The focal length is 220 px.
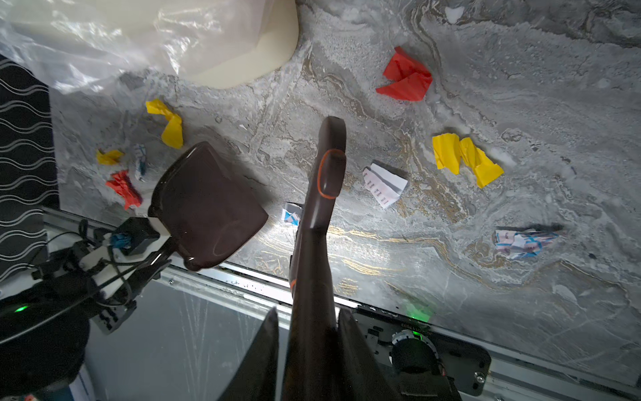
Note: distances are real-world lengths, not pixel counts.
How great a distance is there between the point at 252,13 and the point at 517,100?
1.039ft

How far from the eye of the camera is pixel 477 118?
11.34 inches

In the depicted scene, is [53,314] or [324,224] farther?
[53,314]

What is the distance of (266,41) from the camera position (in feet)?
0.864

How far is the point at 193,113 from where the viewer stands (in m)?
0.414

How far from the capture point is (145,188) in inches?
18.78

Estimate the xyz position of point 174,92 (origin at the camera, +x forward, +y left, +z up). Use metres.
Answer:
(0.420, 0.252, 0.181)

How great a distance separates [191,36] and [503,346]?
0.507m

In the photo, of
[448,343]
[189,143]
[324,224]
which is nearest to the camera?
[324,224]

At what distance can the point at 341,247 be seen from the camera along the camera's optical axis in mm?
367

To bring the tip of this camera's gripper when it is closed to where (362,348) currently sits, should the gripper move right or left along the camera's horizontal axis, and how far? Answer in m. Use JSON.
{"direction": "right", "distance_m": 0.019}

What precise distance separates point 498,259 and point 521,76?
217mm

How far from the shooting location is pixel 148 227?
0.859 ft

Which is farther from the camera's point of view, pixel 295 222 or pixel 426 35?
pixel 295 222

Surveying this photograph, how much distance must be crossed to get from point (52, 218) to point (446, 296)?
0.911 metres

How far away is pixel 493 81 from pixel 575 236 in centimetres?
20.5

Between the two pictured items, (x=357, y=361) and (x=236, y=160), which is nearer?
(x=357, y=361)

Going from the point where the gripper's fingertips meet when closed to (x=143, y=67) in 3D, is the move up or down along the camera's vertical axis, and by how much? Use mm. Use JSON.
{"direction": "up", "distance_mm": 147}

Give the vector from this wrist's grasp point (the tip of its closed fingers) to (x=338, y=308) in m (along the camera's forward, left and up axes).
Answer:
(0.286, -0.050, -0.129)

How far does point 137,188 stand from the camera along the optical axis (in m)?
0.484

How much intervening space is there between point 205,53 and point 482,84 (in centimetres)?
32.1

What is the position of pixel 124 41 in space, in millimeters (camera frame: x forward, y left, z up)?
(165, 135, 106)

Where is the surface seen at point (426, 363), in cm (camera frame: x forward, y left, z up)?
(31.5, -16.6, -22.1)

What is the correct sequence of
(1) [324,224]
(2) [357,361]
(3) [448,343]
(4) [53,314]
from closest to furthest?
(2) [357,361] → (1) [324,224] → (4) [53,314] → (3) [448,343]

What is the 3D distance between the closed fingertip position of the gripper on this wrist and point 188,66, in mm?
213

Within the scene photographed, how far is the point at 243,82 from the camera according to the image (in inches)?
14.25

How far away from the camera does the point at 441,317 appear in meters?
0.336
